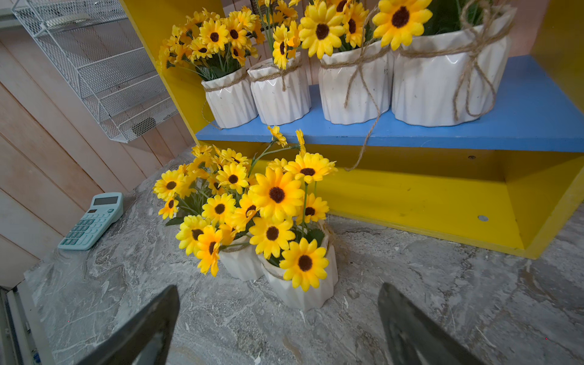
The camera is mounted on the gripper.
With the gripper as reference, the twine at (473, 48) sits to the right.
The along-axis distance from the fingertips to the sunflower pot at (283, 105) works out to 0.268 m.
Looking down the gripper's axis, the fingertips are behind the twine at (473, 48) by 0.136 m.
The end effector points straight at the blue board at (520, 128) after shifting 0.214 m to the right and 0.045 m up.
In image space, the end effector points at the sunflower pot at (283, 105) after moving up.
To point straight at the twine at (473, 48), the robot's hand shifts in its camera picture up.
Looking down the gripper's axis, the fingertips are behind the blue board by 0.122 m.
